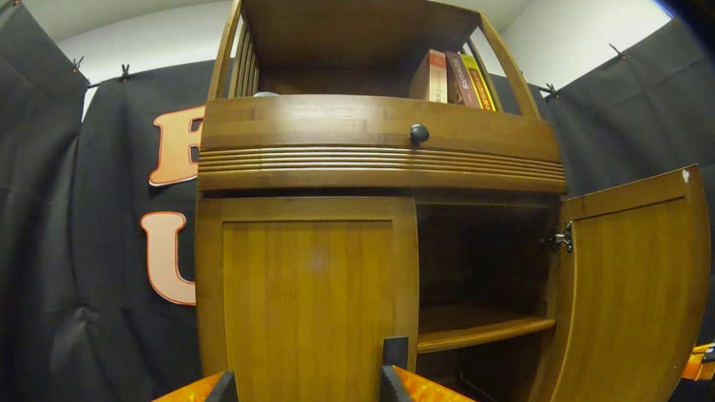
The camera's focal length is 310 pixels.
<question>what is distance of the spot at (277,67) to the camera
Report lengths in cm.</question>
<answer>around 83.6 cm</answer>
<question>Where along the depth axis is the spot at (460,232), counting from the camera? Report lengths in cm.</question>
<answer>around 76.4 cm</answer>
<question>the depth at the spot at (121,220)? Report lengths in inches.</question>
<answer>around 30.8 in</answer>
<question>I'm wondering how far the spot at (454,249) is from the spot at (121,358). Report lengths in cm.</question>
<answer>around 110.3 cm</answer>
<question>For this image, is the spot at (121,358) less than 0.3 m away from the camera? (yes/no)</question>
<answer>no</answer>
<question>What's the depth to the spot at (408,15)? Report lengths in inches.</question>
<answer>around 26.1 in</answer>
